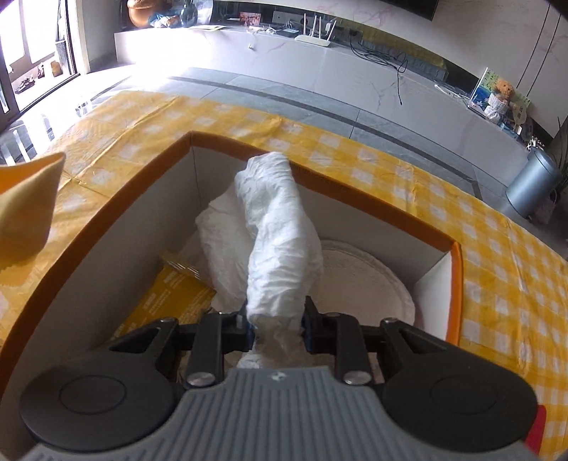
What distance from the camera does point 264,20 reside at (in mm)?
1300

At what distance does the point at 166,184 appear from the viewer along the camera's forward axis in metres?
0.167

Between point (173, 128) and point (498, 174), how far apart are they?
1775 mm

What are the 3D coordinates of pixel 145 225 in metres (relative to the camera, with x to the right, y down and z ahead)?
(-0.091, -0.009, 0.163)

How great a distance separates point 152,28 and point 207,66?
1.894 feet

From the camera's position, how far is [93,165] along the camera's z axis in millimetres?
304

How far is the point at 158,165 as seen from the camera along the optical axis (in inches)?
6.00

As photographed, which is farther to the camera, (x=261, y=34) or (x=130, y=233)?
(x=261, y=34)

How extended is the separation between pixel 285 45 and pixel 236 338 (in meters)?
1.583

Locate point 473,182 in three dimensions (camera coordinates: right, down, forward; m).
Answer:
(1.055, -0.312, 1.155)

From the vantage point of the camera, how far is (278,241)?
4.31 inches

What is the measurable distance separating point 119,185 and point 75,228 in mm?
79

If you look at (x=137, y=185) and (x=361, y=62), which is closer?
(x=137, y=185)

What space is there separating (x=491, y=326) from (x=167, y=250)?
1.218 ft

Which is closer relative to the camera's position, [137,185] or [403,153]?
[137,185]

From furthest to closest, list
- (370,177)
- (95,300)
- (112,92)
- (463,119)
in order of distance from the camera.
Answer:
(112,92), (463,119), (370,177), (95,300)

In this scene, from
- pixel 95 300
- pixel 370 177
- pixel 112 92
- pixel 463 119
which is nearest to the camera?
pixel 95 300

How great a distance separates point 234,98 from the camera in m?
1.242

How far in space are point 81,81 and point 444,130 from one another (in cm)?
264.0

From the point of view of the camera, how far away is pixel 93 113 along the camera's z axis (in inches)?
15.20

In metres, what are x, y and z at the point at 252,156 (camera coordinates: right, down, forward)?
(-0.019, -0.057, 0.176)

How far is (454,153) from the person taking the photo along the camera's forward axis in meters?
1.288

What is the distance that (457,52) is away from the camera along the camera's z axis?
100.1 cm
